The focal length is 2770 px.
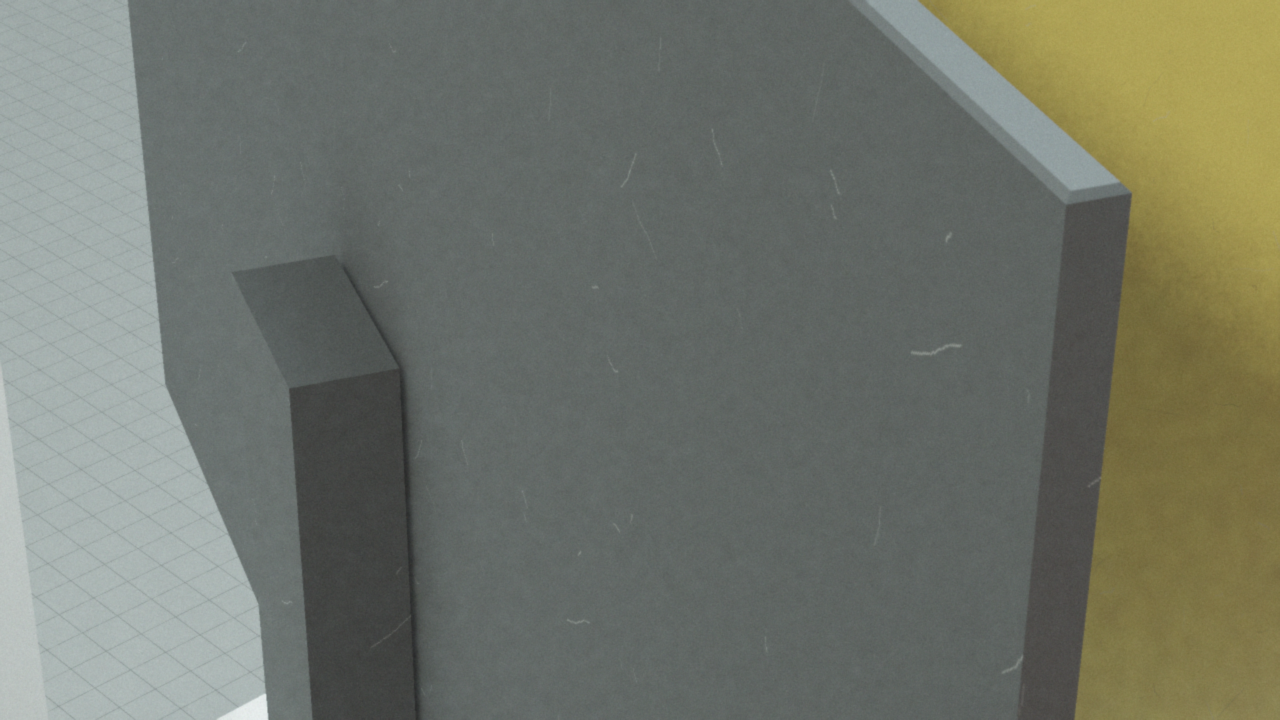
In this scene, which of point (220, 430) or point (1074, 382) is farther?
point (220, 430)

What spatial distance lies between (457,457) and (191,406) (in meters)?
0.37

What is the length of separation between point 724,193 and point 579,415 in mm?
100

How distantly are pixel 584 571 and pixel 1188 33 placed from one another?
0.711 ft

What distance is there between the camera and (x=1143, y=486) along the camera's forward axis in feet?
2.27

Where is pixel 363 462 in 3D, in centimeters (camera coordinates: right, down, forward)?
(-6.2, 2.3, 62.0)

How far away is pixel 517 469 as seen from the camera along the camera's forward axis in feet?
1.76

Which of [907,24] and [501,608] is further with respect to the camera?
[501,608]

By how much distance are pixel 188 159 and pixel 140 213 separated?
2.22 meters

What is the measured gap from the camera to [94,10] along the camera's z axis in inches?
137.49

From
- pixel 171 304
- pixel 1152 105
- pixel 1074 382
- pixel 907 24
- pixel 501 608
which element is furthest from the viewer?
pixel 171 304

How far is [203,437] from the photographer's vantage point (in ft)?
3.01

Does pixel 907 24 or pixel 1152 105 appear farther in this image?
pixel 1152 105

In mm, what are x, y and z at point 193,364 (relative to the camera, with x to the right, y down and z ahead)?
(-147, 1, 909)

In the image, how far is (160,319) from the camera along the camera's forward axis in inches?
37.91

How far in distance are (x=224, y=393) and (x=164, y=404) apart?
6.116 feet

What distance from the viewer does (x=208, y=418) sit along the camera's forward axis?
2.948 feet

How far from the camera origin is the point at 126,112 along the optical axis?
3243 mm

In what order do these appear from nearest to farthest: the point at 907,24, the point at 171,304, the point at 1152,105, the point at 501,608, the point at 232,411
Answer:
1. the point at 907,24
2. the point at 501,608
3. the point at 1152,105
4. the point at 232,411
5. the point at 171,304

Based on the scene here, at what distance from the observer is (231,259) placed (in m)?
0.80

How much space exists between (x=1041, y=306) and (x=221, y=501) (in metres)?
0.63

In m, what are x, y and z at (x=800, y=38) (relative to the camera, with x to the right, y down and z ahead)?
(0.021, -0.042, 0.359)

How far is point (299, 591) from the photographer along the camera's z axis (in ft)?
2.09
